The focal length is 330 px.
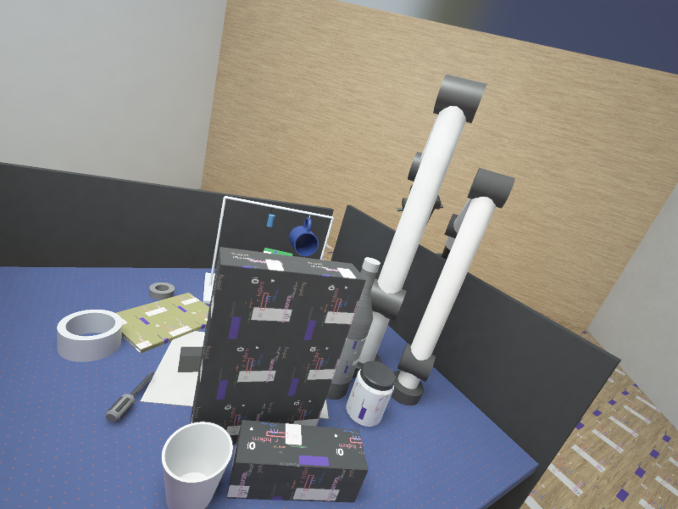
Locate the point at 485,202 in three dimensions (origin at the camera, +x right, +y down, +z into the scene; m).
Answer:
(0.273, -0.097, 0.618)

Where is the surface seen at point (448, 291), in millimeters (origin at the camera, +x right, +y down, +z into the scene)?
(221, 74, 665)

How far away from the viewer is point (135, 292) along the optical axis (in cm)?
83.6

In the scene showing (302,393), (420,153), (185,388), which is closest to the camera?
(302,393)

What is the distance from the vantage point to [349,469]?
473mm

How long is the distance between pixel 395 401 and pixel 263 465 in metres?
0.37

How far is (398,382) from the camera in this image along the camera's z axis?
741mm

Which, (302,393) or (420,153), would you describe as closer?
(302,393)

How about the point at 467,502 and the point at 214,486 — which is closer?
the point at 214,486

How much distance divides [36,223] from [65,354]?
18.35 inches

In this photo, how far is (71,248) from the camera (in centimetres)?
91.6

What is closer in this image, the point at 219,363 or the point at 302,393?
the point at 219,363

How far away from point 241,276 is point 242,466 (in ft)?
0.83

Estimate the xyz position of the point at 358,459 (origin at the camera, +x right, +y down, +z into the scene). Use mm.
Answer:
(30, 303, 490)

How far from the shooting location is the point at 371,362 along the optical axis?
66.2 cm

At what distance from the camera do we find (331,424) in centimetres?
62.6

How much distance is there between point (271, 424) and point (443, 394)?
1.541ft

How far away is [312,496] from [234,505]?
109 millimetres

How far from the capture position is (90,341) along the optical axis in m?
0.59

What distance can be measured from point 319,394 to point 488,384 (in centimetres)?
45.8

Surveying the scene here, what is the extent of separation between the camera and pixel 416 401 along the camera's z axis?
731 mm

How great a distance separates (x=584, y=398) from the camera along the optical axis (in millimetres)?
630

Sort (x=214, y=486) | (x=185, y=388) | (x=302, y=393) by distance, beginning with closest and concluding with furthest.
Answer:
1. (x=214, y=486)
2. (x=302, y=393)
3. (x=185, y=388)
